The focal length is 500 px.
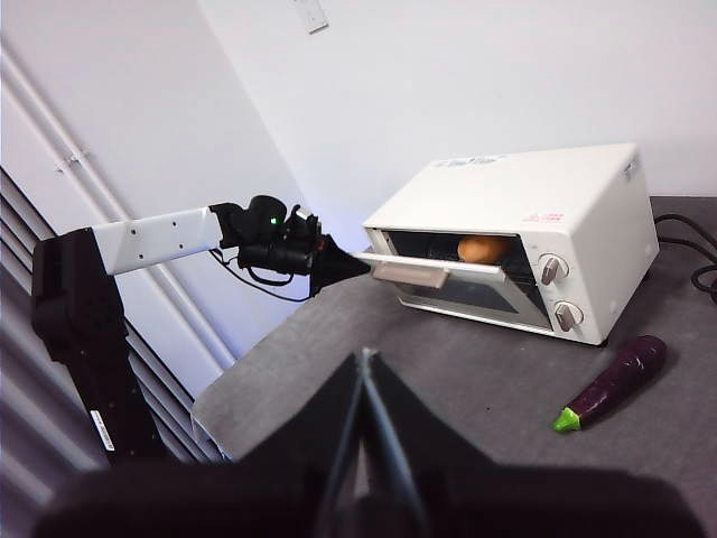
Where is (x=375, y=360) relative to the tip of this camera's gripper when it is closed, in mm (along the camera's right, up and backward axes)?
(2, 3, 10)

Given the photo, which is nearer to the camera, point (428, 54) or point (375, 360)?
point (375, 360)

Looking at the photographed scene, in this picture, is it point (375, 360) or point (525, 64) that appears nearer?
point (375, 360)

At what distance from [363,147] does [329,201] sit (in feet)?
1.118

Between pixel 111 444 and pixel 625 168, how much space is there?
714mm

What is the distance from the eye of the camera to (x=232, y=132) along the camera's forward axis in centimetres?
162.4

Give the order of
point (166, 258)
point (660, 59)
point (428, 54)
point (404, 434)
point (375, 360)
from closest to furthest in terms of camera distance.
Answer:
point (404, 434) < point (375, 360) < point (166, 258) < point (660, 59) < point (428, 54)

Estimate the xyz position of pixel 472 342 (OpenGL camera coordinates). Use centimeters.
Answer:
(16.4, -11.8, -79.0)

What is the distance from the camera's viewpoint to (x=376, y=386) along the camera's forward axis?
0.107 meters

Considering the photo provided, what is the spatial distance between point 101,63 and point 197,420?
1.052 metres

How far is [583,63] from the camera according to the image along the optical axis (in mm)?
844

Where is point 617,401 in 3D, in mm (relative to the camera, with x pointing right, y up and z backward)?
(289, -155, -586)

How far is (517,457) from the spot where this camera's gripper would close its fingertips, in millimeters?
535

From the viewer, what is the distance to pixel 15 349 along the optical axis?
1.342 metres

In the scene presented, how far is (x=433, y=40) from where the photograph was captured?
102.6 cm

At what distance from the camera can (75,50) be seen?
1357 millimetres

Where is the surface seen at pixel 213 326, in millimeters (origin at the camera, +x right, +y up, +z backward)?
(-512, -198, -1680)

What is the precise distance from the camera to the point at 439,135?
1.168 meters

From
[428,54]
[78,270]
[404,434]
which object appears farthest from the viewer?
[428,54]

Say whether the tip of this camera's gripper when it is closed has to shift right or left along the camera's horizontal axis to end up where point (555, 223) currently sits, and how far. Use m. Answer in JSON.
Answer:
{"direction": "right", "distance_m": 0.219}

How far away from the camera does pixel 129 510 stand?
5.2 centimetres

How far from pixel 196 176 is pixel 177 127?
0.504ft

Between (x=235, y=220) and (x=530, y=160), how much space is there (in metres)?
0.440

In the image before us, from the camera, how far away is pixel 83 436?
4.812 ft

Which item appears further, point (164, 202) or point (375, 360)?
point (164, 202)

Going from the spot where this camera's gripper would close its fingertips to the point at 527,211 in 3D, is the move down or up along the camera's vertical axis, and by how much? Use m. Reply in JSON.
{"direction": "up", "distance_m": 0.097}

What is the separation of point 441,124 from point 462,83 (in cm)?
12.5
